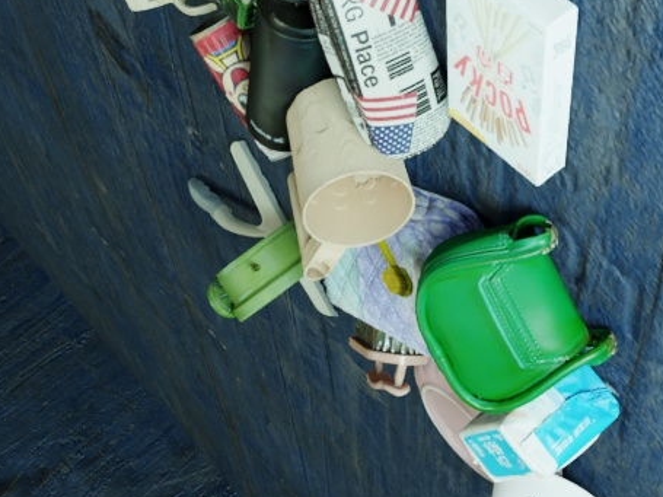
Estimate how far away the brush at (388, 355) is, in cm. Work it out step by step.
Edge pixels: (356, 323), (428, 363)
True size across the line of sight ≈ 7.7 cm
Size in the image = sqrt((428 - 356)^2 + (363 - 323)^2) = 82 px
Focal length ≈ 1340 px
Distance = focal length * true size / size in the image = 1340 * 7.7 / 82 = 125.8 cm
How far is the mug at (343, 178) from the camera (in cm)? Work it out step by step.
Edge pixels: (309, 87), (335, 266)
True size across the line of sight ≈ 13.9 cm
Size in the image = sqrt((335 - 309)^2 + (266 - 87)^2) = 181 px
Distance = focal length * true size / size in the image = 1340 * 13.9 / 181 = 102.9 cm
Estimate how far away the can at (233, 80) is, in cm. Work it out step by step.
Edge pixels: (208, 23), (289, 154)
True size across the line of sight ≈ 13.5 cm
Size in the image = sqrt((289 - 208)^2 + (154 - 23)^2) = 154 px
Distance = focal length * true size / size in the image = 1340 * 13.5 / 154 = 117.5 cm
